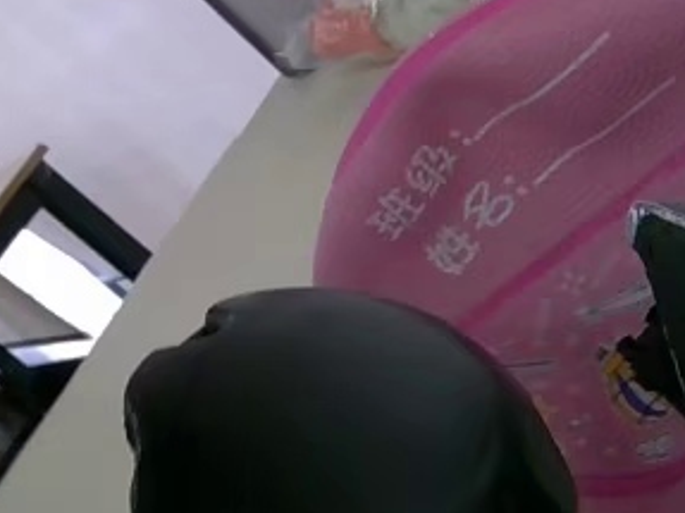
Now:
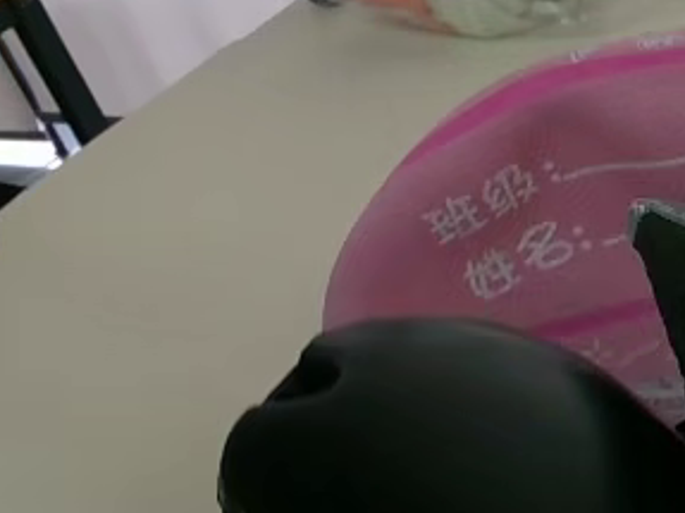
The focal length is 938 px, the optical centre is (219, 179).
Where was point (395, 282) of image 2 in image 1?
[371, 289]
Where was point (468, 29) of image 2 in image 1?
hidden
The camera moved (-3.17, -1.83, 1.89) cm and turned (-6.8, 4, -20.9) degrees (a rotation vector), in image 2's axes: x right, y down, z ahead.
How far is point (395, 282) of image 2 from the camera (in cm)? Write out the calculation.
Match in image 1: (371, 289)
Lens distortion: small
Without the rotation = (371, 289) rotated by (6.8, -4, 20.9) degrees = (276, 214)
Parallax in x = 276 − 395 = -119 px
Pixels from centre = 276 − 219 = 57 px
Depth = (focal length × move right − pixels from centre × move ahead) ÷ parallax = (938 × (-3.17) − 57 × 1.89) ÷ (-119) = (-2973.46 − 107.73) ÷ (-119) = -3081.19 ÷ (-119) = 25.9 cm
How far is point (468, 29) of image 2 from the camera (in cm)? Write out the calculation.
Match in image 1: hidden, so can't triangulate
Estimated depth ≈ 65.4 cm
